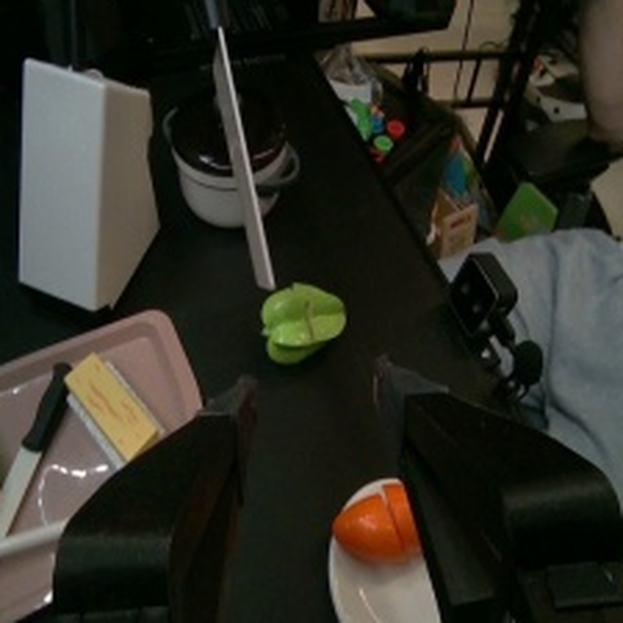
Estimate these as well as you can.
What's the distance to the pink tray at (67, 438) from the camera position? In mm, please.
about 325 millimeters
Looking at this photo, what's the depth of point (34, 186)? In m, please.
about 0.351 meters
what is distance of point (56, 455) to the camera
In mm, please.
about 319 millimeters
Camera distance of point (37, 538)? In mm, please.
about 287 millimeters
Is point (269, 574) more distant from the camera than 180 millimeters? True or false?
true
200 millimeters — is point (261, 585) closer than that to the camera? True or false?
false
